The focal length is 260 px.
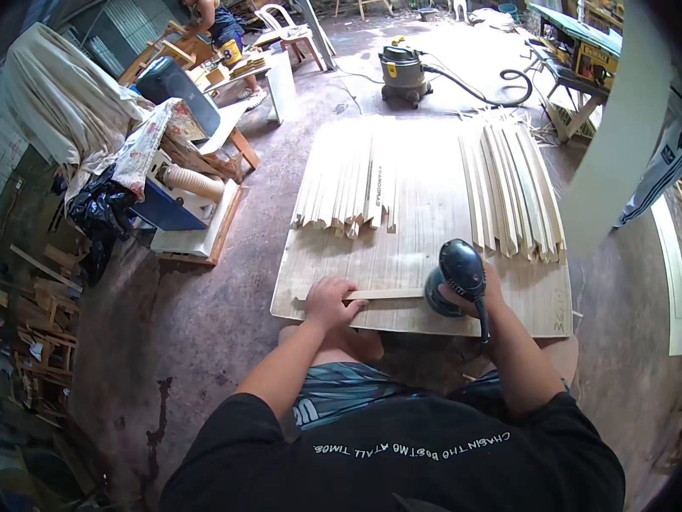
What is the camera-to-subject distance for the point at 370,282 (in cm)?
59.3

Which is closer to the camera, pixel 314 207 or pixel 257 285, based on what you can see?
pixel 314 207

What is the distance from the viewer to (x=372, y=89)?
1.746 metres

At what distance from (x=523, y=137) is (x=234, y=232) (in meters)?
1.552

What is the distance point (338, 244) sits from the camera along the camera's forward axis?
2.129ft

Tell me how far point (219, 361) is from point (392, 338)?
89.0 centimetres

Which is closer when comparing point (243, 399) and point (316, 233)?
point (243, 399)

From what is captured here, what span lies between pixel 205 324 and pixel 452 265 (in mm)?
1361

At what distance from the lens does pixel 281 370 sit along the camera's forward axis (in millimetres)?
421

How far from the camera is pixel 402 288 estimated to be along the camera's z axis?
1.860ft

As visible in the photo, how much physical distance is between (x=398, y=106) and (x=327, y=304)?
63.77 inches

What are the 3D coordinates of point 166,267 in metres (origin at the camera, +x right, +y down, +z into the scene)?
(-1.282, 0.079, 1.629)

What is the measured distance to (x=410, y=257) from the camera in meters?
0.595

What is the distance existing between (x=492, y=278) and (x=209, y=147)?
4.980ft

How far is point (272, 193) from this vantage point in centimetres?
157.6

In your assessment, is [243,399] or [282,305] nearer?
[243,399]

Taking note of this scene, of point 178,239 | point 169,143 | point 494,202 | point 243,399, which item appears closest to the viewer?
point 243,399

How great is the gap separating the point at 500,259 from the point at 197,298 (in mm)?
1530

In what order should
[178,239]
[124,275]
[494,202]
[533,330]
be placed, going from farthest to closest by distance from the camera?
[124,275], [178,239], [494,202], [533,330]

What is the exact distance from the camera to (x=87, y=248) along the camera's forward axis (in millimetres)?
1988

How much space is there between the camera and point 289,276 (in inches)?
25.70

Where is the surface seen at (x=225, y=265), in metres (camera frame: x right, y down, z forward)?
(-0.681, 0.053, 1.455)

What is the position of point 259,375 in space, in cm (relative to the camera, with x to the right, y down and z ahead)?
(-13.6, 20.3, 39.8)
